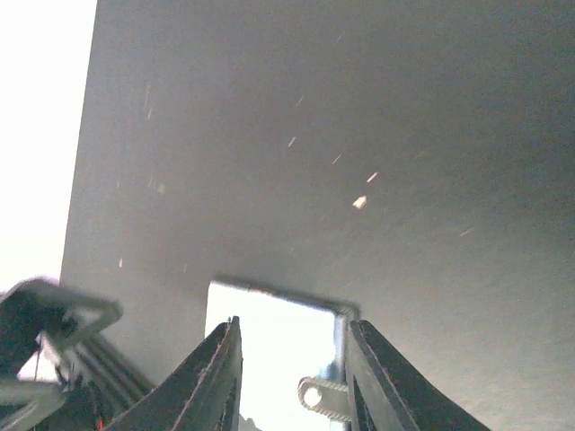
The depth at the holder at pixel (274, 345) is 26.5 cm.
The spot at (445, 39) sits 20.1 cm from the camera.
Relative to the camera, the spot at (523, 132) sits at a depth of 17.1 cm.
